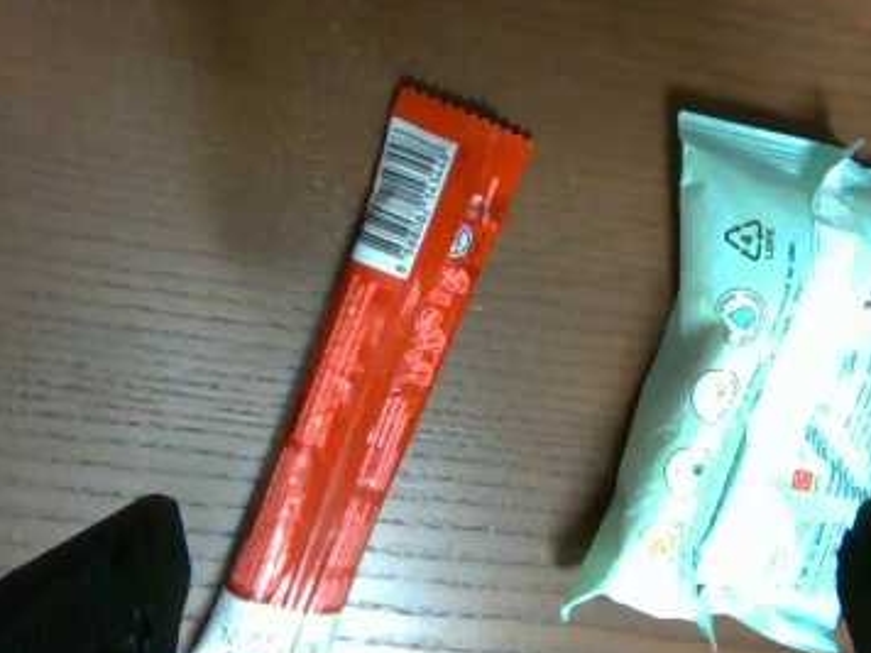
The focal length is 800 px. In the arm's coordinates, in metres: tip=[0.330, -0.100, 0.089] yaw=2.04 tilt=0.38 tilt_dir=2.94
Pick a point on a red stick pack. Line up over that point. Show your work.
Red stick pack: pixel (456, 155)
Where the gripper would land: (407, 346)
Gap right in the picture ≈ 0.011 m
Gap up in the picture ≈ 0.044 m
Picture right, in the arm's axes = (cos(yaw), sin(yaw)) = (cos(2.04), sin(2.04)) = (-0.452, 0.892)
Picture up, in the arm's axes = (-sin(yaw), cos(yaw)) = (-0.892, -0.452)
Move = gap right * picture right + gap up * picture up = 0.011 * (-0.452, 0.892) + 0.044 * (-0.892, -0.452) = (-0.044, -0.010) m
Goal = tip + move = (0.330, -0.100) + (-0.044, -0.010) = (0.286, -0.110) m
Length of the move = sqrt((-0.044)^2 + (-0.010)^2) = 0.045 m
Already lined up (within 0.02 m)? 0.045 >= 0.02, so no
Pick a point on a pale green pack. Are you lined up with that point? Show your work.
Pale green pack: pixel (820, 238)
Where the gripper would land: (407, 346)
Gap right in the picture ≈ 0.093 m
Gap up in the picture ≈ 0.026 m
Picture right, in the arm's axes = (cos(yaw), sin(yaw)) = (cos(2.04), sin(2.04)) = (-0.452, 0.892)
Picture up, in the arm's axes = (-sin(yaw), cos(yaw)) = (-0.892, -0.452)
Move = gap right * picture right + gap up * picture up = 0.093 * (-0.452, 0.892) + 0.026 * (-0.892, -0.452) = (-0.065, 0.071) m
Goal = tip + move = (0.330, -0.100) + (-0.065, 0.071) = (0.265, -0.029) m
Length of the move = sqrt((-0.065)^2 + 0.071^2) = 0.096 m
Lined up (within 0.02 m)? 0.096 >= 0.02, so no
